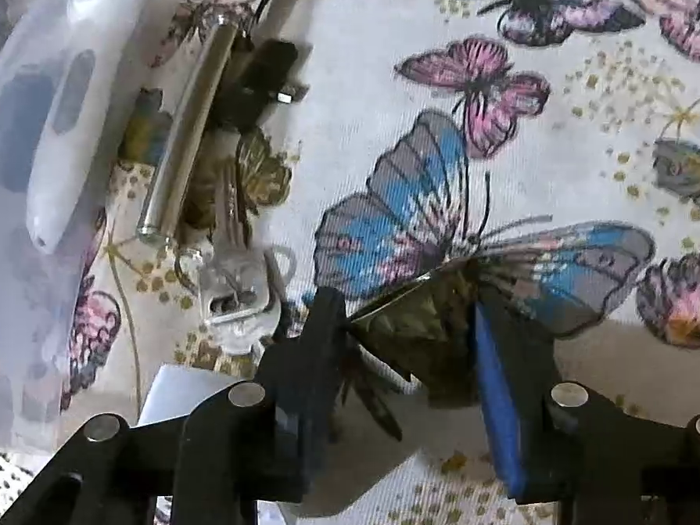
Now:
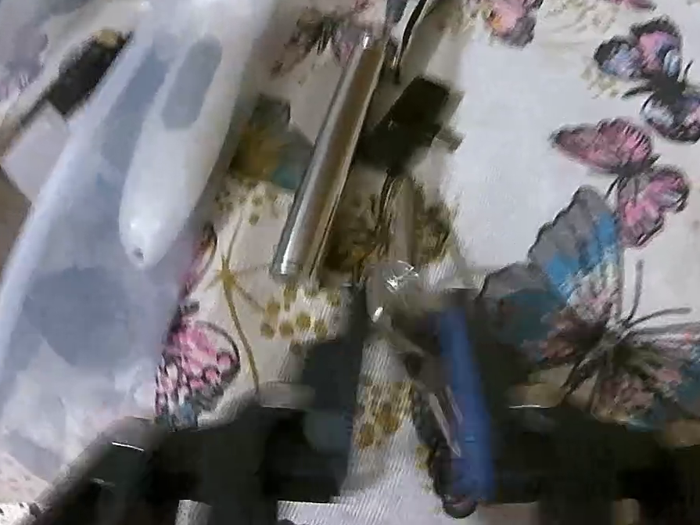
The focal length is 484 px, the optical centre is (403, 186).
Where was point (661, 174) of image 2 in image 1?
[515, 82]
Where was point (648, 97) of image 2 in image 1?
[506, 10]
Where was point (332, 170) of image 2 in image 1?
[183, 143]
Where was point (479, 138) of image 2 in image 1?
[326, 85]
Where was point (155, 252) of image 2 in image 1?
[54, 239]
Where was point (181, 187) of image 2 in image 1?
[70, 180]
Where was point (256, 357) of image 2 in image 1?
[132, 311]
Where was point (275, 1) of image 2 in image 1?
[141, 5]
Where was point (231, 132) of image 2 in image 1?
[113, 126]
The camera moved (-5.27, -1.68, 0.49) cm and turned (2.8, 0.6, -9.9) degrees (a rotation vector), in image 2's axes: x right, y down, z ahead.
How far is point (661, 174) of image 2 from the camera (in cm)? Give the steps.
In image 1: (515, 82)
Lens distortion: too large to triangulate
Estimated depth ~ 16.1 cm
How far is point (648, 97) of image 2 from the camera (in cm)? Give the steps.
In image 1: (506, 10)
Lens distortion: too large to triangulate
Estimated depth ~ 18.2 cm
